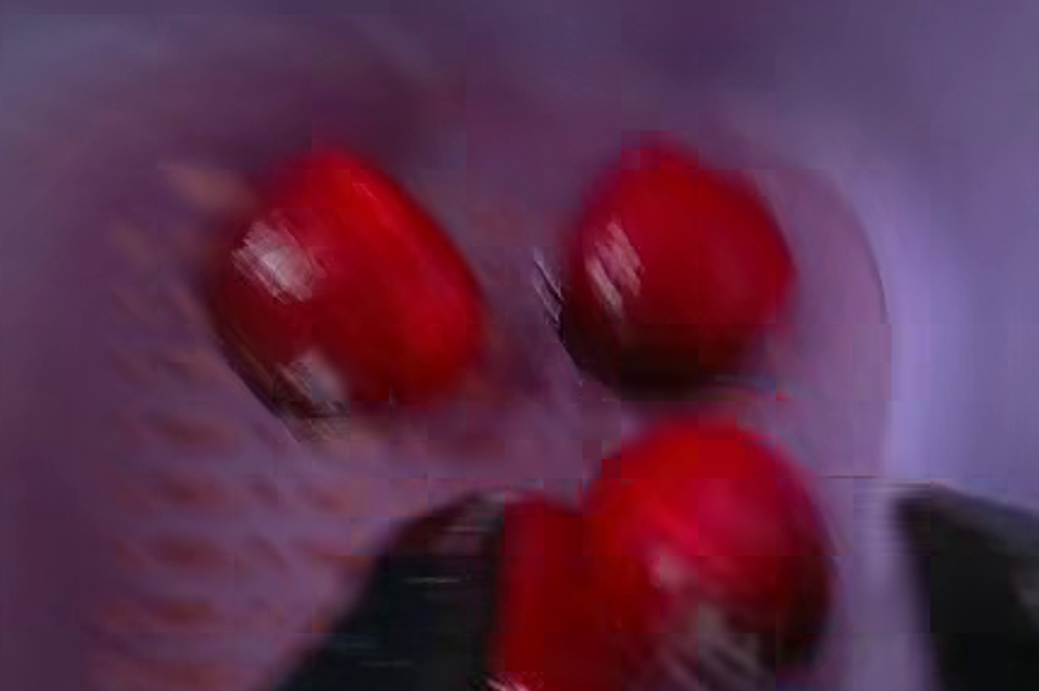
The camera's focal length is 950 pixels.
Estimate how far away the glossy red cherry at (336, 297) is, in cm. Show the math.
True size ≈ 2.9 cm
Edges: (255, 215), (437, 398)
Size in pixels = √((437 - 255)² + (398 - 215)²) = 258 px
Depth = focal length × true size / size in pixels = 950 × 2.9 / 258 = 10.7 cm
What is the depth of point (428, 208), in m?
0.12
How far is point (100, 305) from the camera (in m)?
0.12
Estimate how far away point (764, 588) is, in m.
0.10
